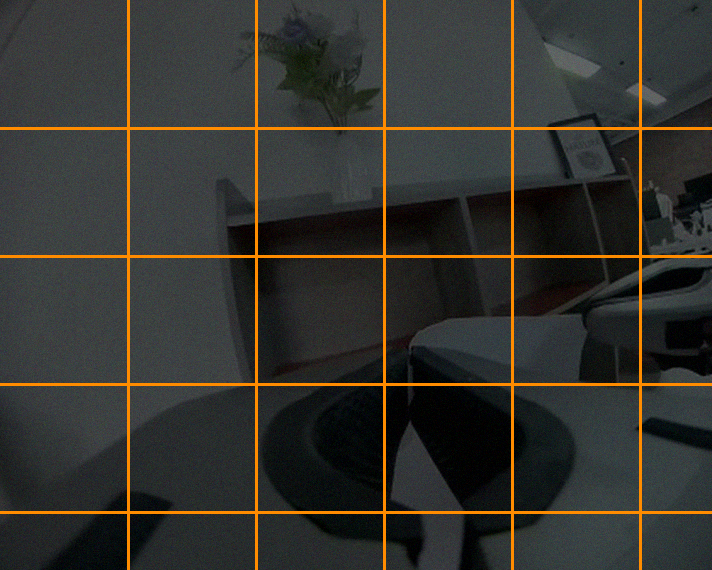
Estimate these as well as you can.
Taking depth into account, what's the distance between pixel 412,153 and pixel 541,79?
0.602 m
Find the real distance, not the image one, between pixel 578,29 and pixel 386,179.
3.094 m
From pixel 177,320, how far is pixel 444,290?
0.465 m
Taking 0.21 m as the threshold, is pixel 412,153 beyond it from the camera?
yes
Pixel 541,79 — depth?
0.505 m
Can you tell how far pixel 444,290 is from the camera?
0.445 m
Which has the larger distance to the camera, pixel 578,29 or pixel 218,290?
pixel 578,29
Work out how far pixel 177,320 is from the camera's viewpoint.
0.420 m
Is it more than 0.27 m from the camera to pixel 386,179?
yes
